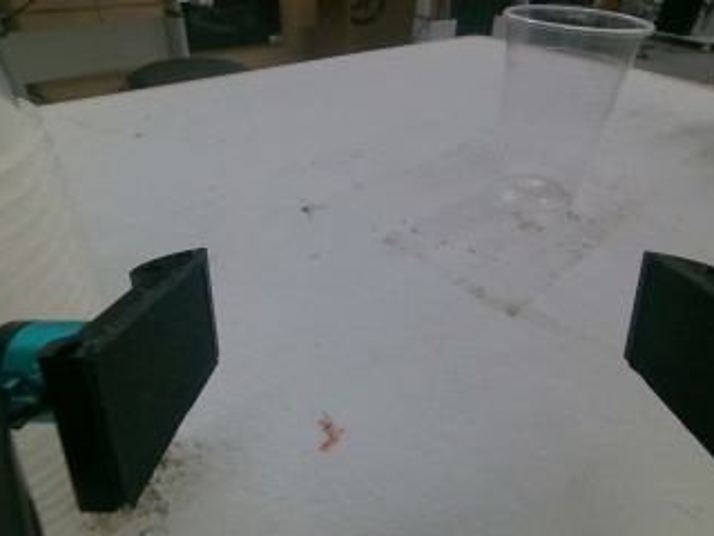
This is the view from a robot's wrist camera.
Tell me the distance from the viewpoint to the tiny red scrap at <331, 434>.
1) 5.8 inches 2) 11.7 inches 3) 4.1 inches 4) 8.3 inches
1
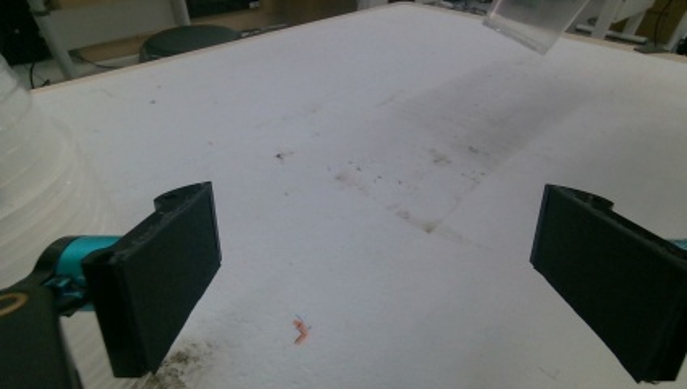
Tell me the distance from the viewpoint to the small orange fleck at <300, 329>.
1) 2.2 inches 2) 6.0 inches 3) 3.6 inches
2
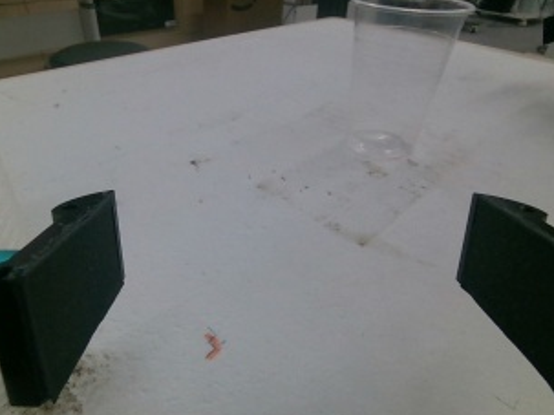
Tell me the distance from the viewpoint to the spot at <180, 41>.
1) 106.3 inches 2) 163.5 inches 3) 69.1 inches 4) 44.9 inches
1
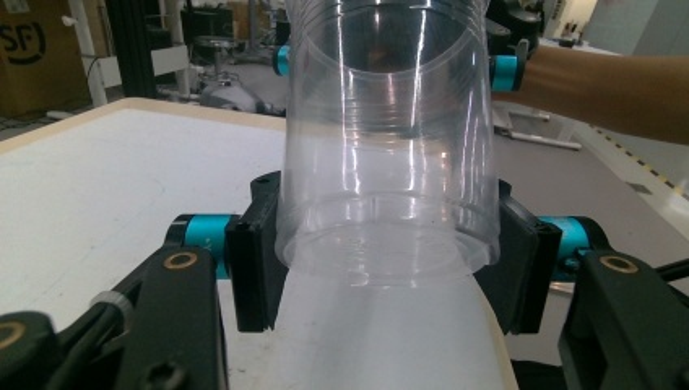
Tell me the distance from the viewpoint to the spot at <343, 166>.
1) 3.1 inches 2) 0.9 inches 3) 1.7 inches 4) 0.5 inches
1
